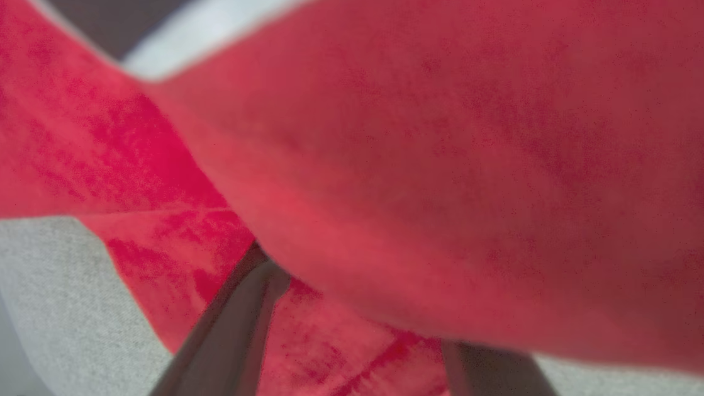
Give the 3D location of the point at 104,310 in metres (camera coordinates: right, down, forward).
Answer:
(-0.090, 0.041, 0.108)

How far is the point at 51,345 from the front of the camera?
0.401ft

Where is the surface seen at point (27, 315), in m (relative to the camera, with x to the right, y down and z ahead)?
(-0.136, 0.050, 0.119)

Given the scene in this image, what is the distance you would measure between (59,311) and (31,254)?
2.5 centimetres

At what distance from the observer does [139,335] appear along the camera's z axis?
0.362ft

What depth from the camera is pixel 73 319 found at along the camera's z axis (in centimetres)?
11.2

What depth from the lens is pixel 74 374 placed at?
127 mm

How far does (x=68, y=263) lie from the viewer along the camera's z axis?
0.102m

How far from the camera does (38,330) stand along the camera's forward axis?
0.120m

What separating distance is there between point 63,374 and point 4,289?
4.5 centimetres

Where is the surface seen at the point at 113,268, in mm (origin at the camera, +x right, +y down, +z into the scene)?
(-82, 24, 102)

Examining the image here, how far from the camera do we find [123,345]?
113mm

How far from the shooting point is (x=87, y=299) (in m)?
0.107

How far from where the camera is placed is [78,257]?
0.332ft
